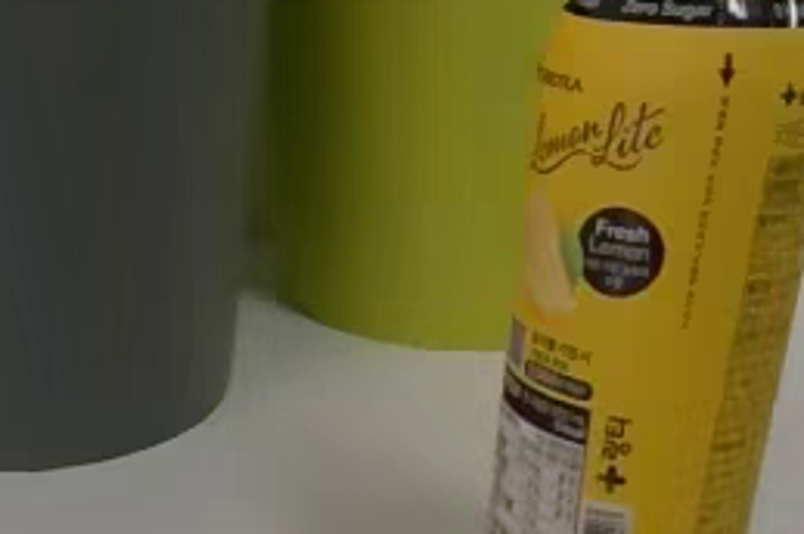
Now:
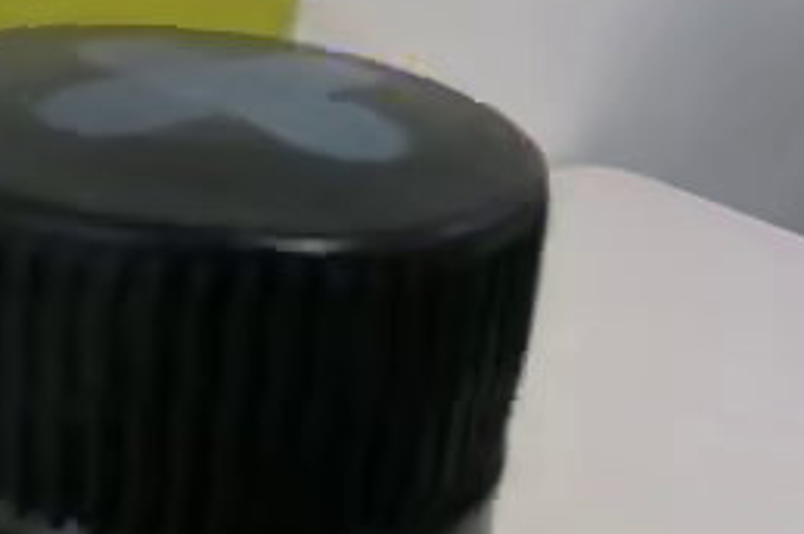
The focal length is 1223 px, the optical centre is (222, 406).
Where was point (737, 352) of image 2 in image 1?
out of view
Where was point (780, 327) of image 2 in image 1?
out of view
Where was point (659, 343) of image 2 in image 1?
out of view
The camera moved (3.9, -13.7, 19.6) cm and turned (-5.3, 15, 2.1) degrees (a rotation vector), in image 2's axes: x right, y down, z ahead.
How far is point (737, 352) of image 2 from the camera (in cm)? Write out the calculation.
In image 1: out of view, so can't triangulate
Estimated depth: about 51.8 cm
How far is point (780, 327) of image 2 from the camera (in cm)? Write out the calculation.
In image 1: out of view, so can't triangulate
Estimated depth: about 54.5 cm
